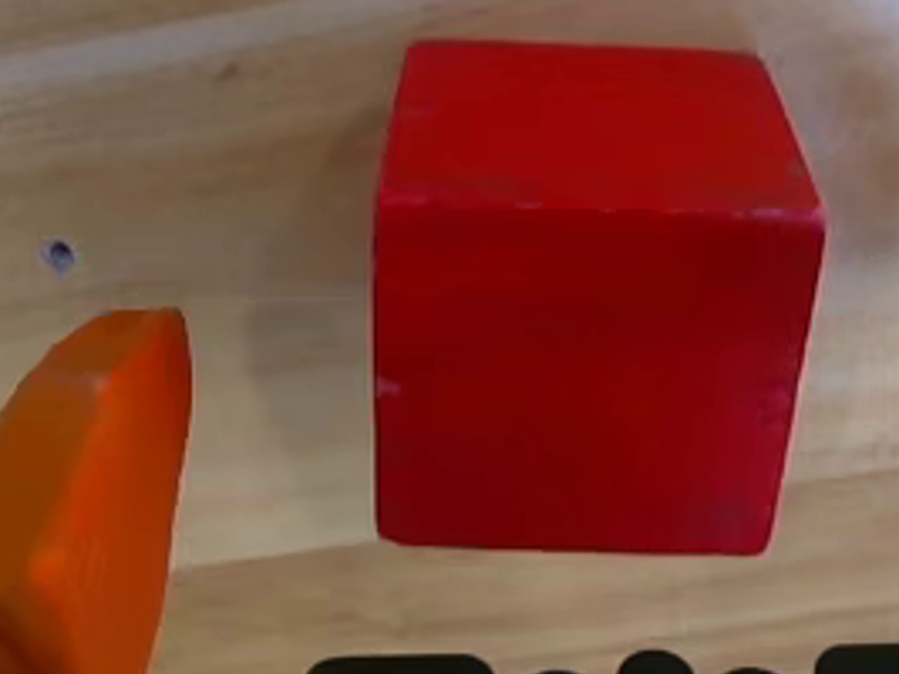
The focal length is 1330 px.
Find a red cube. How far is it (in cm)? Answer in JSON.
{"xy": [594, 298], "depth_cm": 11.8}
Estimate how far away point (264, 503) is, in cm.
18.4
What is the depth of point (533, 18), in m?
0.149
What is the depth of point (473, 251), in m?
0.116
